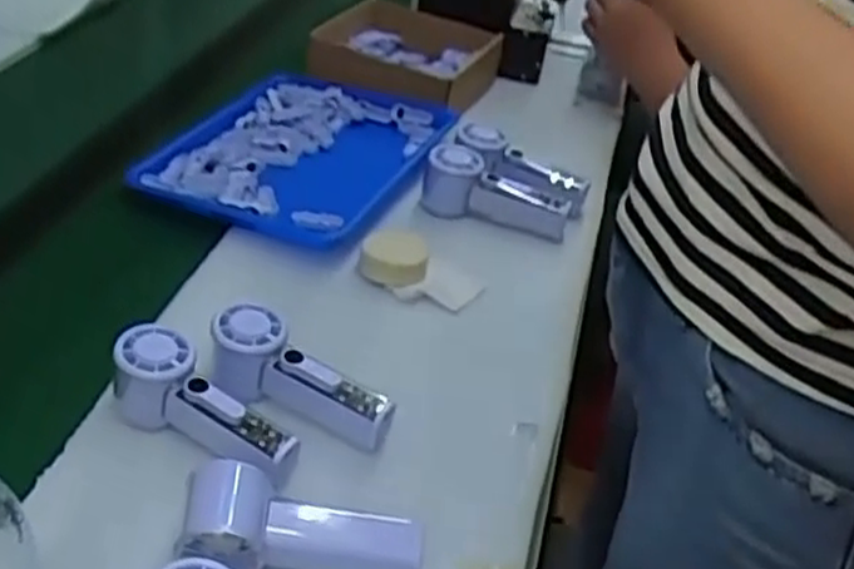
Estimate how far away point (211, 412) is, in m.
0.656
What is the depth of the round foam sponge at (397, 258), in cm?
88.6
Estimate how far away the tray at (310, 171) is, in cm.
103.7
